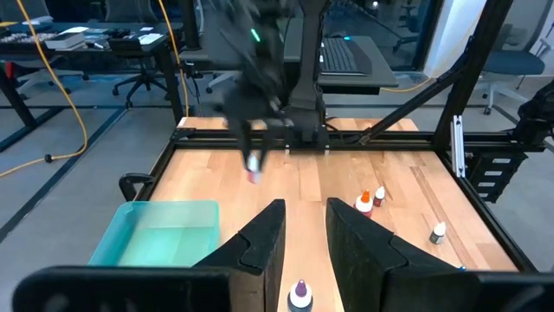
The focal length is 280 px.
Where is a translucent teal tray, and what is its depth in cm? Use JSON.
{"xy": [162, 233], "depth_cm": 55.0}
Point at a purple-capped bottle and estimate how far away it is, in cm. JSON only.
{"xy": [299, 299], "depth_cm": 35.3}
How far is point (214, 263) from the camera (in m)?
0.058
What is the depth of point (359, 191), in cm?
64.5
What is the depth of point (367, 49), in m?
1.233
